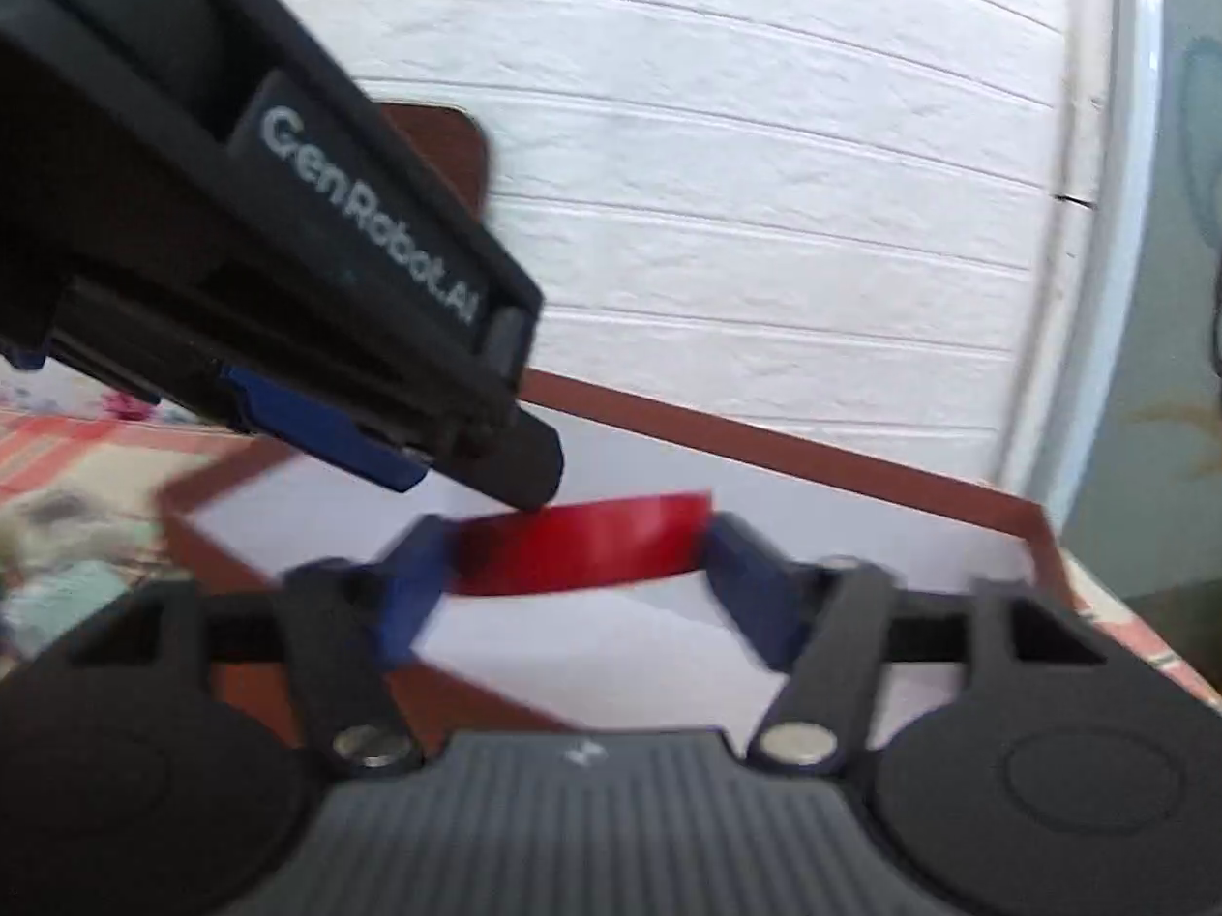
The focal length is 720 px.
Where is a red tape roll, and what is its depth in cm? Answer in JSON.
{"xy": [650, 536], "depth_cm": 11.9}
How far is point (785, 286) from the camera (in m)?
0.524
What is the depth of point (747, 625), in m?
0.105
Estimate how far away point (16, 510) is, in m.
0.326
